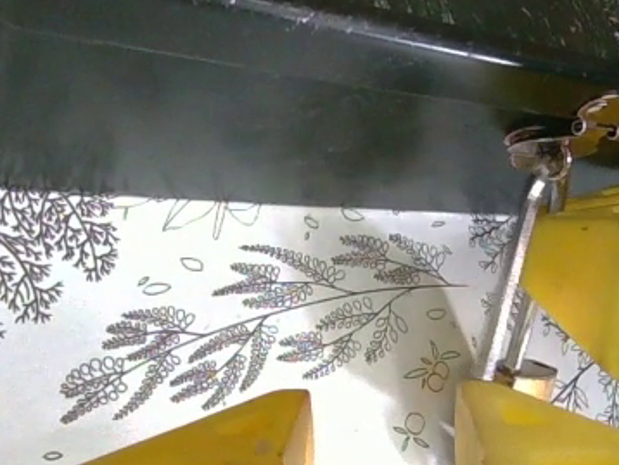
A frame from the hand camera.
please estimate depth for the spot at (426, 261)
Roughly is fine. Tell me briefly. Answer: About 195 mm from the camera.
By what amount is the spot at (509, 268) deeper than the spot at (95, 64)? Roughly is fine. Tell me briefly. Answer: 50 mm, approximately.
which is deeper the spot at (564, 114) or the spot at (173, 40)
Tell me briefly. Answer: It's the spot at (564, 114).
